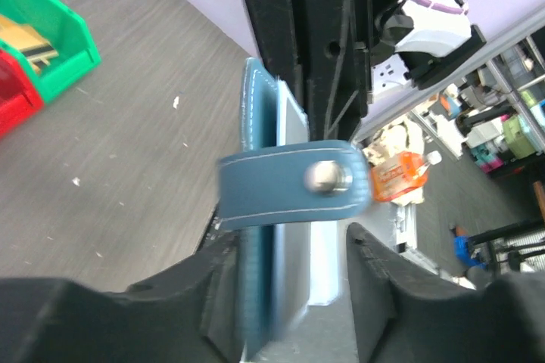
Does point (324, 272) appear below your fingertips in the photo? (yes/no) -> Yes.
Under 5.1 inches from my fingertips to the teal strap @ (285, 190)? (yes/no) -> yes
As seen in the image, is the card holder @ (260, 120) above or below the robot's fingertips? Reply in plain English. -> The card holder @ (260, 120) appears above the robot's fingertips in the image.
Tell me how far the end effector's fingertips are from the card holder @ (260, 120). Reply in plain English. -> From the fingertips, the distance to the card holder @ (260, 120) comes to 2.1 inches.
